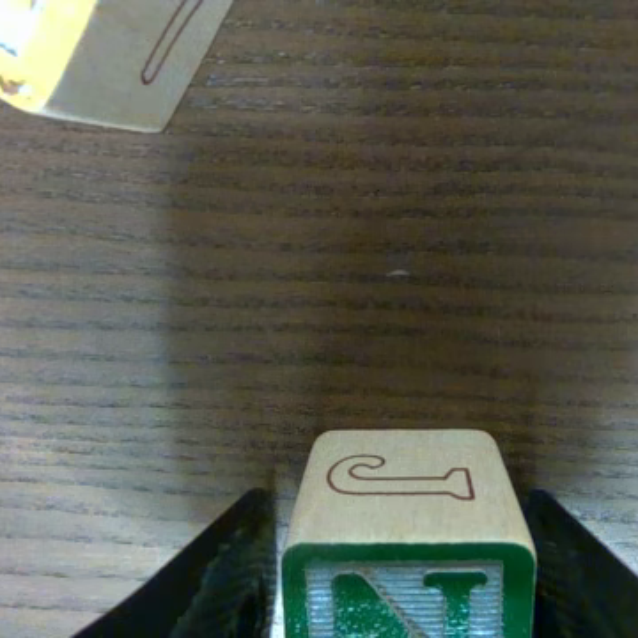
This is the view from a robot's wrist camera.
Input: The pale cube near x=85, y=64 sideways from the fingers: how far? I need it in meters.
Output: left by 0.029 meters
